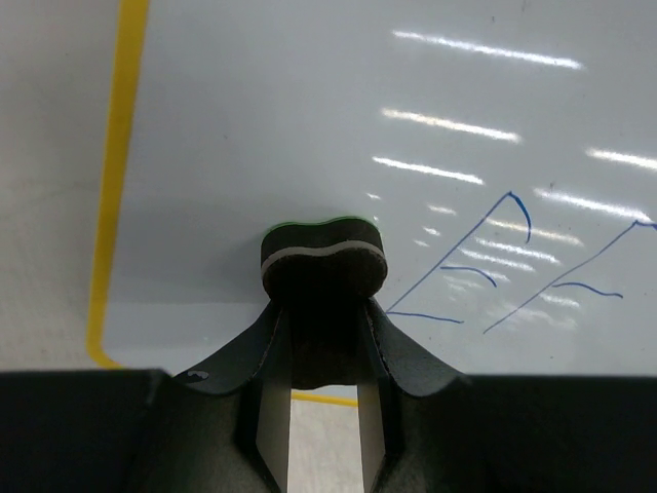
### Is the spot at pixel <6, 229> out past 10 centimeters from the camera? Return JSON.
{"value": true}

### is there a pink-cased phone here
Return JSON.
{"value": false}

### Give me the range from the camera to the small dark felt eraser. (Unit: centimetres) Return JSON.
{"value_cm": 11.9}

